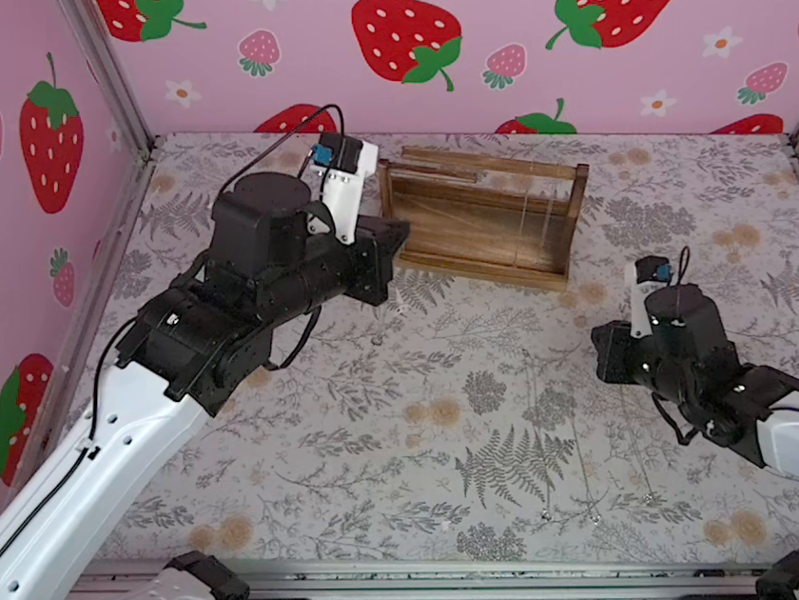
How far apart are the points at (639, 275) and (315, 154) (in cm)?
41.7
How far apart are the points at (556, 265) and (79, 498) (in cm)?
73.4
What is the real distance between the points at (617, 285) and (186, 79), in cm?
78.5
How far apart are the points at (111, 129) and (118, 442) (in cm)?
87.7
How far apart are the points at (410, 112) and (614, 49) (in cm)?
36.4
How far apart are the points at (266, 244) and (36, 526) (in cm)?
21.8
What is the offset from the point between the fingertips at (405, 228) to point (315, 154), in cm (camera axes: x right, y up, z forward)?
-7.0, 6.5, -11.9
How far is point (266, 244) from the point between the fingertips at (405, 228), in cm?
21.4
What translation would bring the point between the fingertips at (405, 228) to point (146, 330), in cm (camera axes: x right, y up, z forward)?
-17.1, -6.4, -21.4
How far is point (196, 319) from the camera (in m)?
0.49
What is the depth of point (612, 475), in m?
0.87
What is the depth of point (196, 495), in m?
0.86
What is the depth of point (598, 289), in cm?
104.5
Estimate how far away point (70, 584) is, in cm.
42.7
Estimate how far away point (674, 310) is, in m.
0.67
